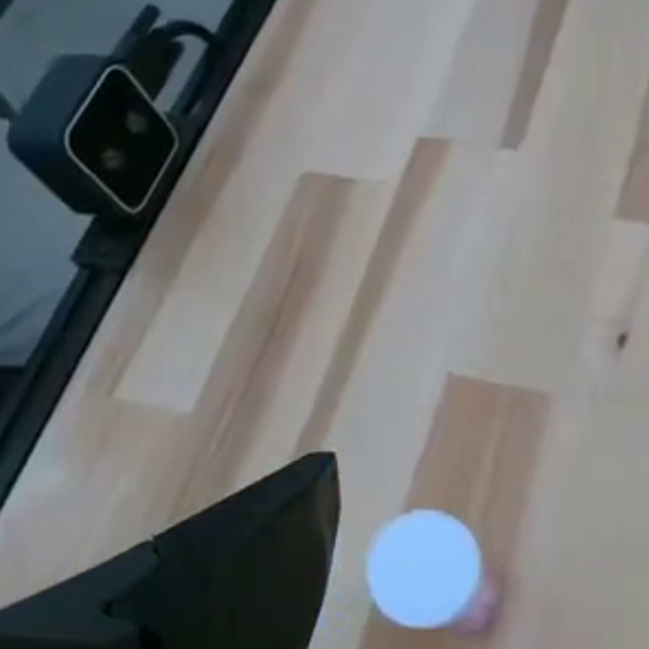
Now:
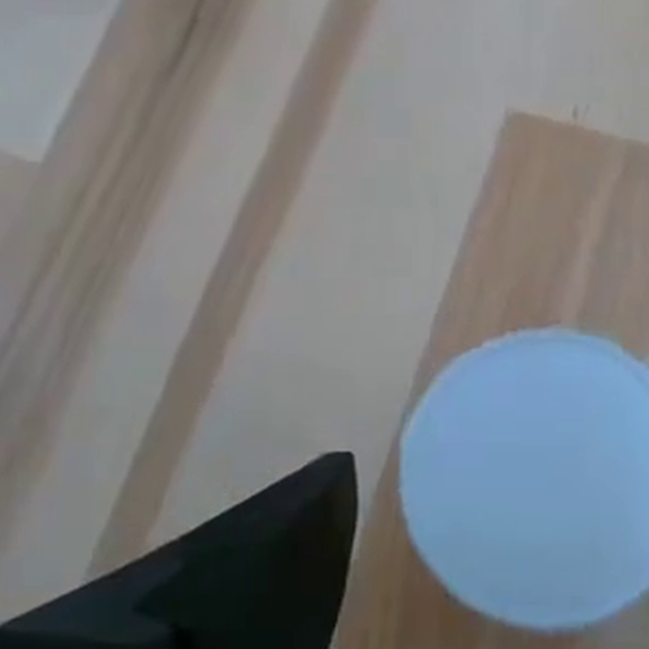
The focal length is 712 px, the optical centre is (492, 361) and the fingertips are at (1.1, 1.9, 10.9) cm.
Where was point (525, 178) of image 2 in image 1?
[456, 413]
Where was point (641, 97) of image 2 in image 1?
[520, 362]
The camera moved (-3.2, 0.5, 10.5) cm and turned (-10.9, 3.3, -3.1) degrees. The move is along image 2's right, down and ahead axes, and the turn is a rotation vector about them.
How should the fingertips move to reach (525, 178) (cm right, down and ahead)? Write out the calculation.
Match in image 1: (456, 413)
Lens distortion: small
With the camera's turn undone = (456, 413) rotated by (10.9, -3.3, 3.1) degrees = (415, 274)
Disparity in x = 415 − 525 = -110 px
Pixels from centre = 415 − 492 = -77 px
Depth = (focal length × move right − pixels from centre × move ahead) ÷ disparity = (712 × (-3.2) − (-77) × 10.5) ÷ (-110) = (-2278.4 − (-808.5)) ÷ (-110) = -1469.9 ÷ (-110) = 13.4 cm
Right of the camera = (x − centre x) × depth ÷ focal length = (525 − 492) × 13.4 ÷ 712 = 0.6 cm
Down from the camera = (y − centre y) × depth ÷ focal length = (178 − 361) × 13.4 ÷ 712 = -3.4 cm
From the fingertips = (right, down, depth) − fingertips = (0.6, -3.4, 13.4) − (1.1, 1.9, 10.9) = (-0.5, -5.3, 2.5) cm
Would the fingertips close on that exact spot? no
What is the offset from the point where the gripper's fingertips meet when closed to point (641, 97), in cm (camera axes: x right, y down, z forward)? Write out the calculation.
Match in image 1: (520, 362)
Lens distortion: small
With the camera's turn undone = (520, 362) rotated by (10.9, -3.3, 3.1) degrees = (483, 225)
Disparity in x = 483 − 641 = -158 px
Pixels from centre = 483 − 492 = -9 px
Depth = (focal length × move right − pixels from centre × move ahead) ÷ disparity = (712 × (-3.2) − (-9) × 10.5) ÷ (-158) = (-2278.4 − (-94.5)) ÷ (-158) = -2183.9 ÷ (-158) = 13.8 cm
Right of the camera = (x − centre x) × depth ÷ focal length = (641 − 492) × 13.8 ÷ 712 = 2.9 cm
Down from the camera = (y − centre y) × depth ÷ focal length = (97 − 361) × 13.8 ÷ 712 = -5.1 cm
From the fingertips = (right, down, depth) − fingertips = (2.9, -5.1, 13.8) − (1.1, 1.9, 10.9) = (1.8, -7.0, 2.9) cm
Would the fingertips close on that exact spot? no
